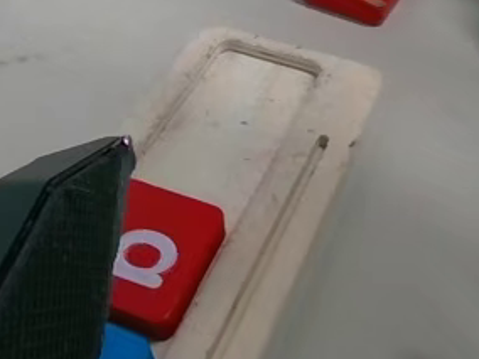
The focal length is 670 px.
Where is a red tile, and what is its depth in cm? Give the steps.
Position in the image: (176, 231)
Edges: (137, 331), (182, 195)
Span in pixels = √((182 − 137)² + (331 − 195)²) = 143 px
Real span ≈ 3.3 cm
Distance = focal length × real span / span in pixels = 670 × 3.3 / 143 = 15.5 cm
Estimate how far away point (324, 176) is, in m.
0.171
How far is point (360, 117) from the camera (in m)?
0.186
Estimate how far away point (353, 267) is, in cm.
15.4
